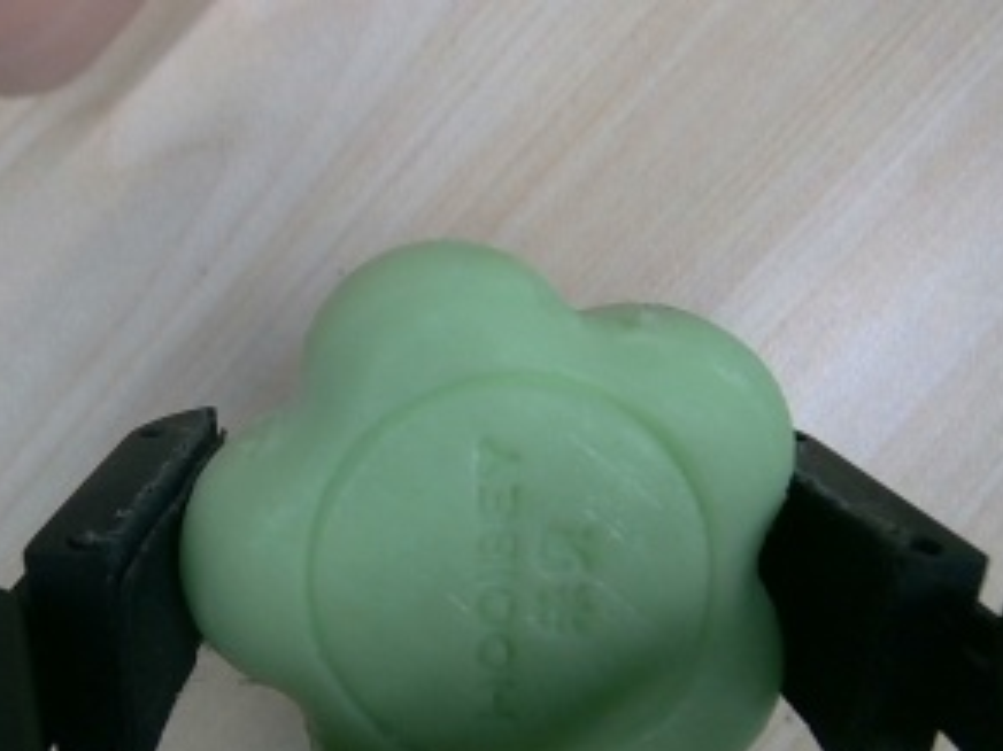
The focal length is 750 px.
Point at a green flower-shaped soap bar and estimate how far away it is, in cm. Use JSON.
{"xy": [473, 532], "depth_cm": 7.1}
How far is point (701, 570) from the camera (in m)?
0.073
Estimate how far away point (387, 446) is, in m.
0.070
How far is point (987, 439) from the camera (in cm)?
14.0
